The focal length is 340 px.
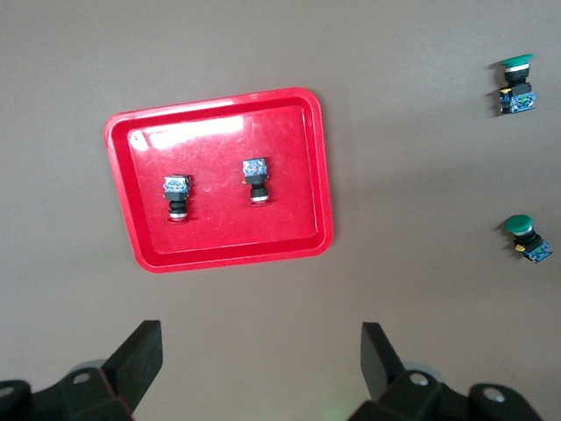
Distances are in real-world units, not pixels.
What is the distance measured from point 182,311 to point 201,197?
0.219 metres

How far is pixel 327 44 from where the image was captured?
0.502m

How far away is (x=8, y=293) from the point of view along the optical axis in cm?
61.7

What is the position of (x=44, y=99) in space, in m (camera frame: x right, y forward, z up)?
(-0.375, 0.529, 0.180)

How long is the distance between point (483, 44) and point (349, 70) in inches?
7.88

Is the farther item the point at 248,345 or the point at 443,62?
the point at 248,345

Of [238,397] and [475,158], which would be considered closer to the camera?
[475,158]

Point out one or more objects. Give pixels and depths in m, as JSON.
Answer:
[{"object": "red tray", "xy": [316, 175], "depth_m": 0.533}, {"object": "red buttons", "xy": [176, 195], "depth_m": 0.535}]

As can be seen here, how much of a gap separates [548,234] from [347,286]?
1.151 feet

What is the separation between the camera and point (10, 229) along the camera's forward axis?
1.919 feet

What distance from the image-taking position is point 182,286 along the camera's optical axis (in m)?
0.609

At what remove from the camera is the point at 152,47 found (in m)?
0.507

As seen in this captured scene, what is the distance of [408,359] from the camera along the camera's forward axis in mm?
640

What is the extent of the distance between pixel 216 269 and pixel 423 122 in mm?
422

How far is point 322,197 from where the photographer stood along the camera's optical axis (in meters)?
0.535

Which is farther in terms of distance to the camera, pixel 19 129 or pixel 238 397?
pixel 238 397

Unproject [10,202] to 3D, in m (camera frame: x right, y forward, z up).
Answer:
(-0.463, 0.573, 0.021)

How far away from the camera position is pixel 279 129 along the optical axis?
1.754 ft
